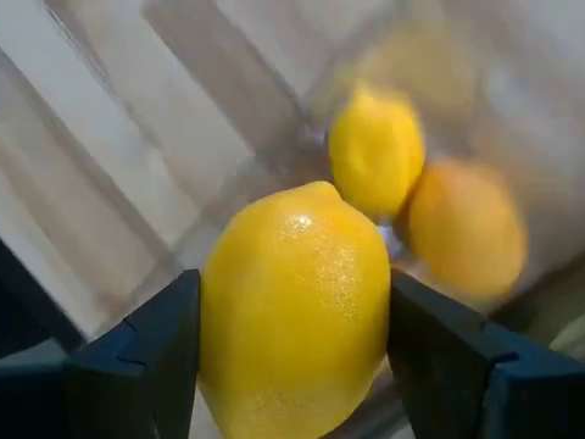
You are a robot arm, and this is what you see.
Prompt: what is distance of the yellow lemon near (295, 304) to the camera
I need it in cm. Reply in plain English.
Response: Along the camera's viewing axis, the yellow lemon near (295, 304) is 8 centimeters out.

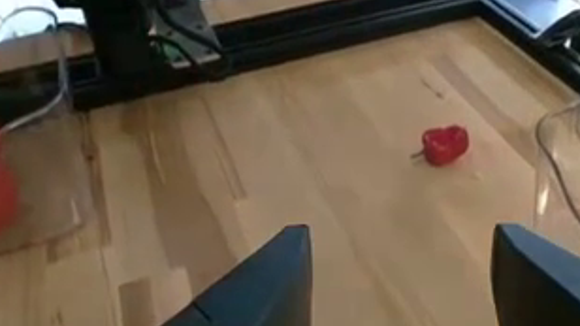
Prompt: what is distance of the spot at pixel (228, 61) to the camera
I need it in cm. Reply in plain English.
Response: Along the camera's viewing axis, the spot at pixel (228, 61) is 60 centimeters out.

